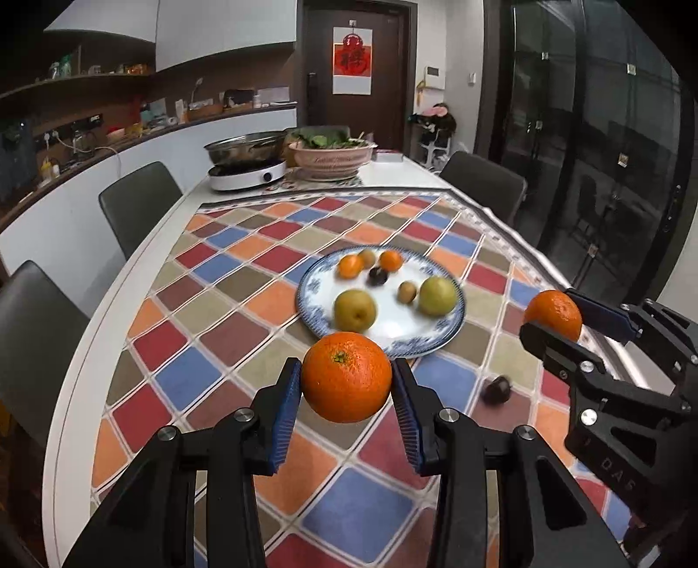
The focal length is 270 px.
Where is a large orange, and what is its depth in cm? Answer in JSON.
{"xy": [347, 377], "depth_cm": 9.4}
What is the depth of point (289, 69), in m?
1.431
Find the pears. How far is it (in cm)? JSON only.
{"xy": [354, 309], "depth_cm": 27.8}
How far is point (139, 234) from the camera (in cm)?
62.7
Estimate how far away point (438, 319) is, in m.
0.309
